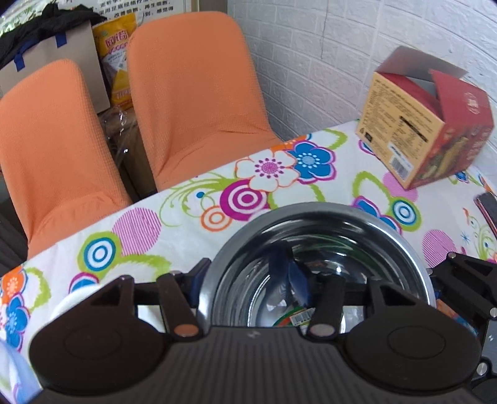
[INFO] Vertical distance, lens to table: 18.9 cm.
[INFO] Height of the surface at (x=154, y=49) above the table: 6.5 cm.
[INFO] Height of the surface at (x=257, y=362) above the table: 12.7 cm.
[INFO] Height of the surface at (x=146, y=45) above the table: 8.1 cm.
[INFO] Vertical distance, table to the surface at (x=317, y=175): 0.0 cm.
